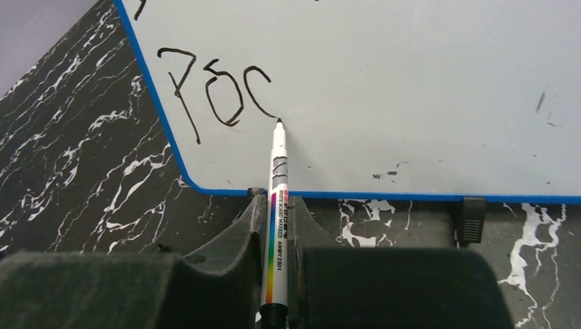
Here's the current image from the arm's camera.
The white marker at x=277, y=198 and pixel x=202, y=220: which of them is farther from the lens?
Pixel x=202, y=220.
Tell me how far into the scene pixel x=250, y=88 sits, measured from the camera.
20.4 cm.
Compute the depth of pixel x=550, y=296 in camera coordinates.
18.3 cm.
how far between pixel x=232, y=60 and pixel x=543, y=174
20.4 cm.
Check which of pixel x=232, y=60 and pixel x=45, y=28 is farther from the camera.
Pixel x=45, y=28.
How far off is pixel x=15, y=155 from whoever took this picture?
41.8 cm.
